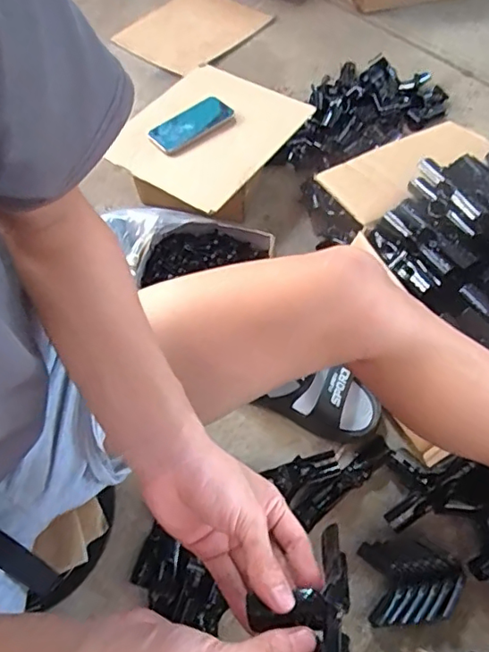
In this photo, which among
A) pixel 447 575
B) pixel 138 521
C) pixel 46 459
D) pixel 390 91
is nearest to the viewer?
pixel 46 459

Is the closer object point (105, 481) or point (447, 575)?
point (105, 481)

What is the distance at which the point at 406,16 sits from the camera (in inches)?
51.21

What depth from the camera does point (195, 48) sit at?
1.29 metres

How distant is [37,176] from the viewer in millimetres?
323

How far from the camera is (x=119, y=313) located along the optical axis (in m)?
0.41

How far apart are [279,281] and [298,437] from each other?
288 millimetres

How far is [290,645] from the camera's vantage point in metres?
0.34

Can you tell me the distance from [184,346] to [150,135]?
52.1 centimetres

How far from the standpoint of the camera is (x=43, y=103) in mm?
300

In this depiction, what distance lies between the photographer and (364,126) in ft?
3.25

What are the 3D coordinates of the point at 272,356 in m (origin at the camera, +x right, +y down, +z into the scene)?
(0.027, 0.030, 0.521)

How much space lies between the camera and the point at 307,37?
1305 millimetres

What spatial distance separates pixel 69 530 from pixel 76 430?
146 millimetres

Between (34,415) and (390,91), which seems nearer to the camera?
(34,415)

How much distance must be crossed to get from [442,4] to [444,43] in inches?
9.12

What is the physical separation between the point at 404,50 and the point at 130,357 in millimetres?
1146

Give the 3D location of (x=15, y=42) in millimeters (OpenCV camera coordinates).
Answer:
(-114, -141, 265)

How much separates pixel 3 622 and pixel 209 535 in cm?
14.4

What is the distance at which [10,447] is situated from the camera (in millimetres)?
420

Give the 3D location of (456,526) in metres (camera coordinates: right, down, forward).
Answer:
(0.262, 0.249, 0.671)

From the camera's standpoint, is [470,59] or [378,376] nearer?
[378,376]

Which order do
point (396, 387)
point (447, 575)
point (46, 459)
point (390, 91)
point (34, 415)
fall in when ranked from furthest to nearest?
point (390, 91) → point (447, 575) → point (396, 387) → point (46, 459) → point (34, 415)
